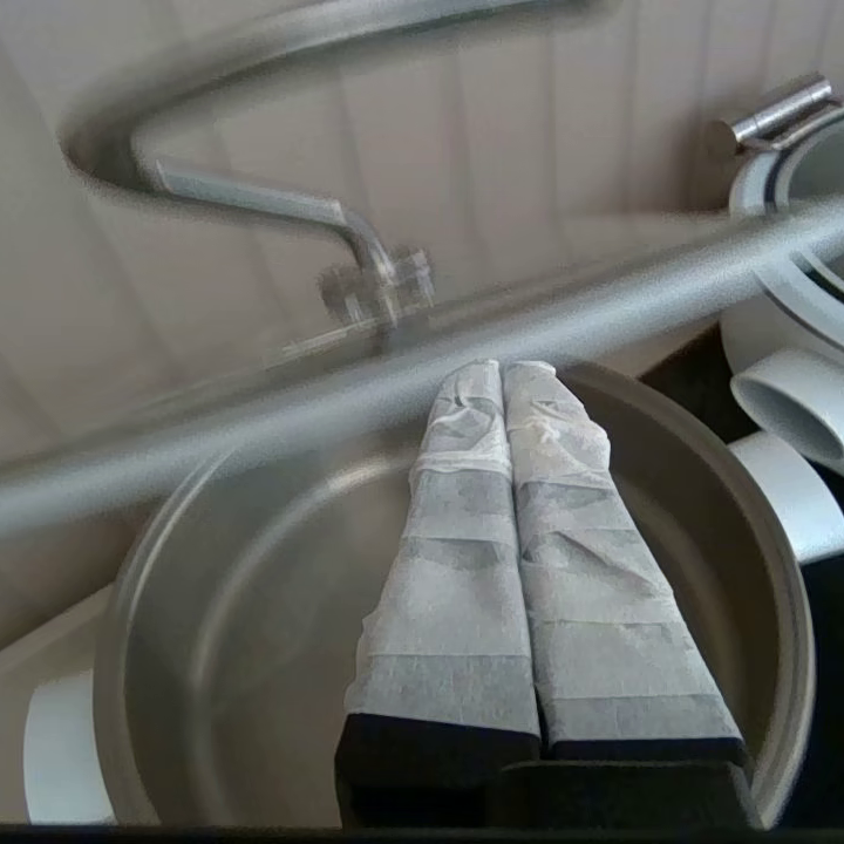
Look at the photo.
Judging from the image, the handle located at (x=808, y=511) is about 0.070 m long.
